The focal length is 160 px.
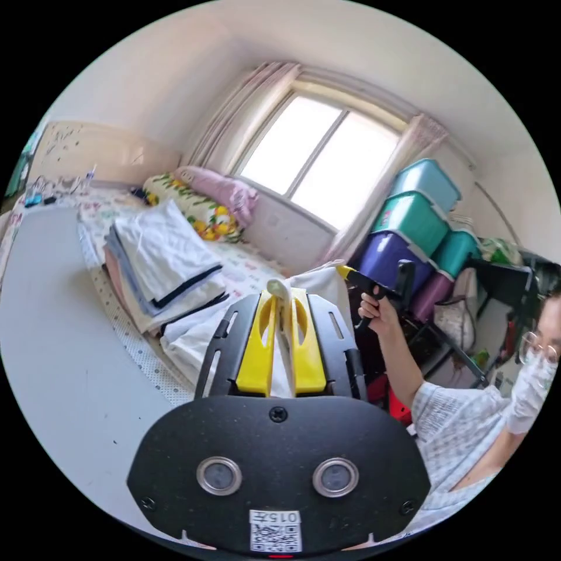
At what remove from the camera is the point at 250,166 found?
5.834ft

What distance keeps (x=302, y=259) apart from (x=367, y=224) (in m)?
0.720

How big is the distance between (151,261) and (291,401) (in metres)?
0.539

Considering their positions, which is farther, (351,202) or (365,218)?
(351,202)

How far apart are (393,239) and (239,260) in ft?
3.644

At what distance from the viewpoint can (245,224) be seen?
1.619 metres

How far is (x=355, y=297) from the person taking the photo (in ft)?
3.169

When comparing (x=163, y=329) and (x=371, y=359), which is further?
(x=371, y=359)

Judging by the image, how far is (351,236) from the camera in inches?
51.59

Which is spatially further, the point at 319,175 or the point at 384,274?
the point at 319,175

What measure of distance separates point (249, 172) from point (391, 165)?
5.419 ft

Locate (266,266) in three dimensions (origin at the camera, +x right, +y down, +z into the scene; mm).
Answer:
(-150, -168, 1458)

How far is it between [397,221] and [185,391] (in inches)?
52.53

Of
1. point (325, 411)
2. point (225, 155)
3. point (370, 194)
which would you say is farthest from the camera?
point (225, 155)

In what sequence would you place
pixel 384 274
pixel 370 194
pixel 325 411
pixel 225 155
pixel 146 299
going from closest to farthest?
pixel 325 411, pixel 146 299, pixel 384 274, pixel 370 194, pixel 225 155

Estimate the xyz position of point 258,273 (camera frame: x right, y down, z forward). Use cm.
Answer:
(-18.6, -8.8, 121.4)

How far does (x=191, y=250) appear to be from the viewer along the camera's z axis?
1.696 feet

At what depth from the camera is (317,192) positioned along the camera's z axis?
1664 mm

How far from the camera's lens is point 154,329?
1.185 ft

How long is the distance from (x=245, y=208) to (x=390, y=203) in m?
1.289

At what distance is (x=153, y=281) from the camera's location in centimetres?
38.2

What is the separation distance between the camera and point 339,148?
4.721 feet

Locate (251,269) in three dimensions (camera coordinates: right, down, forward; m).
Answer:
(-0.243, -0.125, 1.226)
